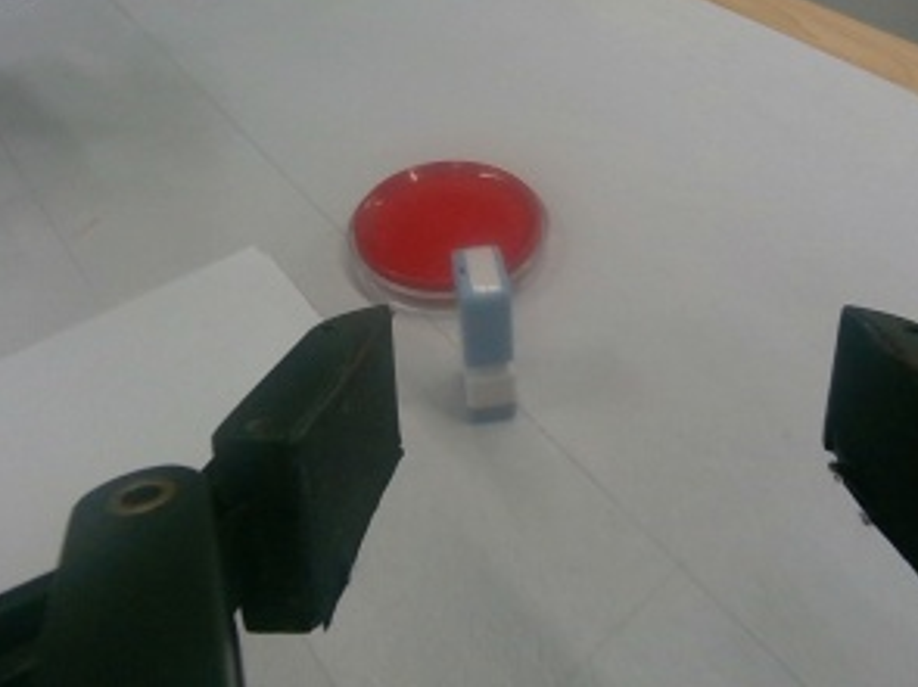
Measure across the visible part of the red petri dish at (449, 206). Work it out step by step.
Actual span ≈ 7.5 cm
Opposite edges: (353, 230), (543, 230)
Apparent span = 543 − 353 = 190 px
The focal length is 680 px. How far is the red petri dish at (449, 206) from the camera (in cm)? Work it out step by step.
Depth = focal length × actual span / apparent span = 680 × 7.5 / 190 = 26.8 cm
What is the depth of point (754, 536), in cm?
20.3
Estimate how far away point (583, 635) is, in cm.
18.3
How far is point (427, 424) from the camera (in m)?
0.226
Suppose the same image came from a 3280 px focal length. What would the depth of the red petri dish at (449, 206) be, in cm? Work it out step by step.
Depth = focal length × actual span / apparent span = 3280 × 7.5 / 190 = 129.5 cm
